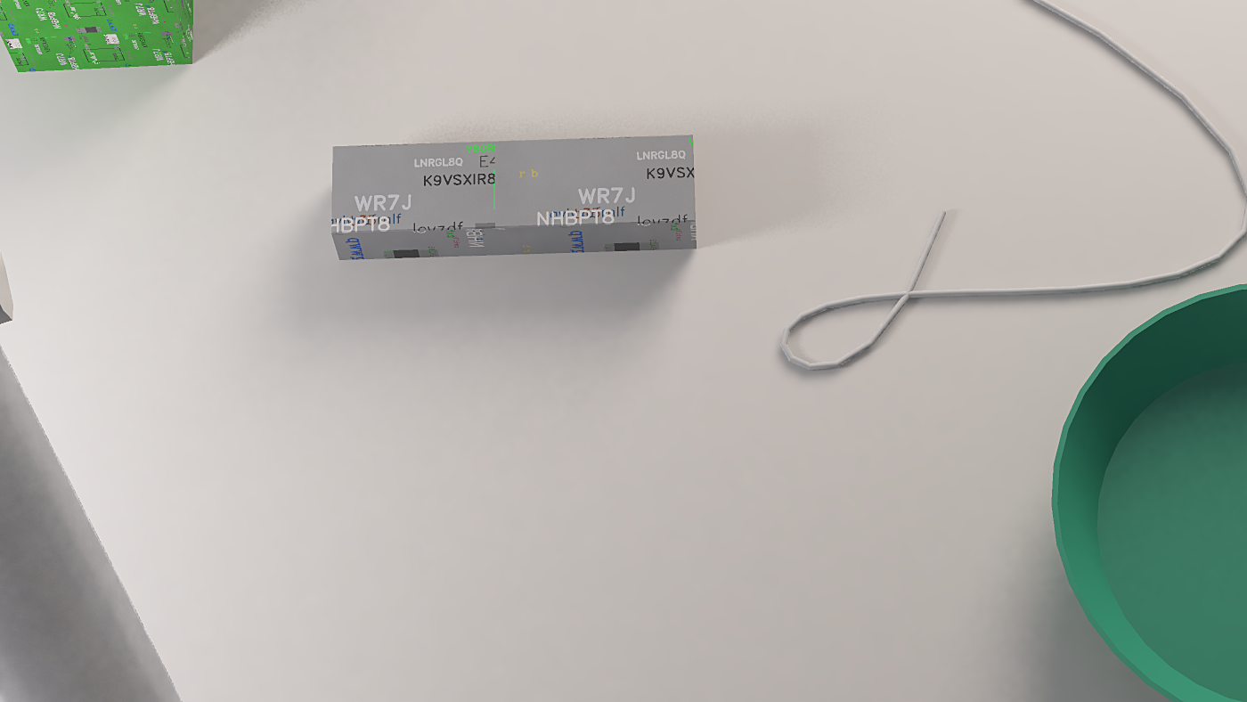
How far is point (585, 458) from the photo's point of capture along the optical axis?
1.597 metres

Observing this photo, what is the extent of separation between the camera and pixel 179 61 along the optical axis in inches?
66.31

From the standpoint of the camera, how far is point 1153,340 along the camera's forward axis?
1.571 meters

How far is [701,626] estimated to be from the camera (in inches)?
61.50

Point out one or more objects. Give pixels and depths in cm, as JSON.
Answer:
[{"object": "box", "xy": [513, 197], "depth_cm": 161.2}]

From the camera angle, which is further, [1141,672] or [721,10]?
[721,10]

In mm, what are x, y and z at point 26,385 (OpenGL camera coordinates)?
(-314, -18, -1623)

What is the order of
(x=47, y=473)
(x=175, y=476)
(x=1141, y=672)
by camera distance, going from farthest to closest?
(x=175, y=476) > (x=1141, y=672) > (x=47, y=473)

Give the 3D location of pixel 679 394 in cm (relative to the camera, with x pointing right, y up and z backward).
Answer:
(2.9, -2.3, -160.8)

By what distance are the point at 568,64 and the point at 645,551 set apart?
28.1 cm

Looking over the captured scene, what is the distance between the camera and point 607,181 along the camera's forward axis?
1.613 metres

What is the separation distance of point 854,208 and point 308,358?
0.984 feet

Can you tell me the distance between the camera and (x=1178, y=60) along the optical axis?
5.474 ft

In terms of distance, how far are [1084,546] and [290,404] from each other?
0.416m

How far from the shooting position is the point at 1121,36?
1.675m

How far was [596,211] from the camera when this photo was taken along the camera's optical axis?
5.273 ft

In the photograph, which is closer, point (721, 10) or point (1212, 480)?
point (1212, 480)

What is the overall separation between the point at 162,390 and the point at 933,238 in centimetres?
41.4
